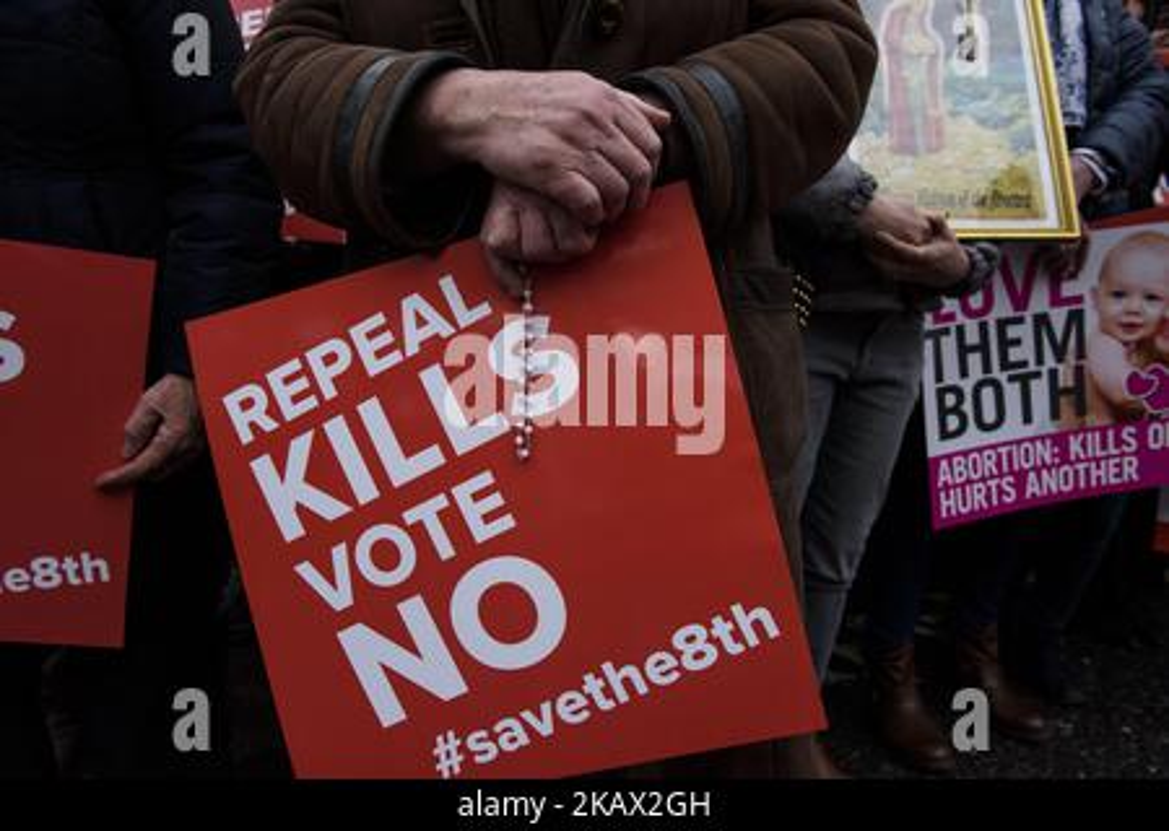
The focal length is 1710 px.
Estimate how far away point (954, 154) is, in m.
2.460
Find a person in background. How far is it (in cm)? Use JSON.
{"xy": [866, 398], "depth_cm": 255.4}
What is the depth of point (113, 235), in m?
2.050
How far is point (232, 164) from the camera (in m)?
2.074
